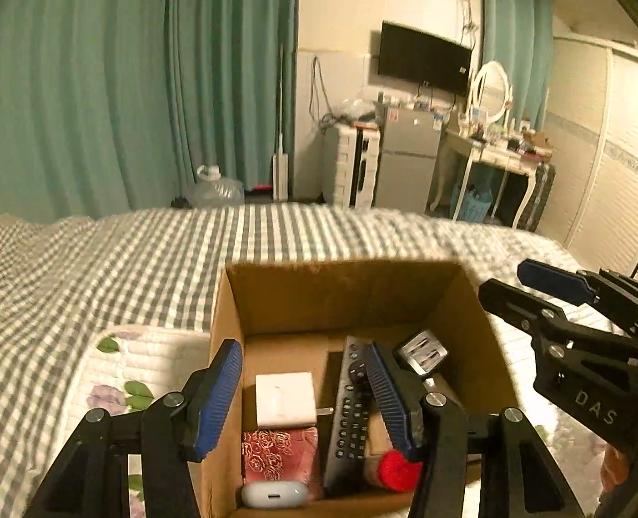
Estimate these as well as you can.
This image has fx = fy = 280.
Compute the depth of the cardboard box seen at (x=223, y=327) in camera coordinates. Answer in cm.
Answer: 18.9cm
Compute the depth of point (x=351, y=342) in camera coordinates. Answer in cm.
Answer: 26.8cm
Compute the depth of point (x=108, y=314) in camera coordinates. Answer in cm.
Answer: 25.2cm
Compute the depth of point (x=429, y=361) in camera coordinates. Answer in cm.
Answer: 21.3cm
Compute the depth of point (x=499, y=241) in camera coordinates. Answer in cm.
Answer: 49.2cm
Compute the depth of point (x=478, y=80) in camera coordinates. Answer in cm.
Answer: 156.3cm
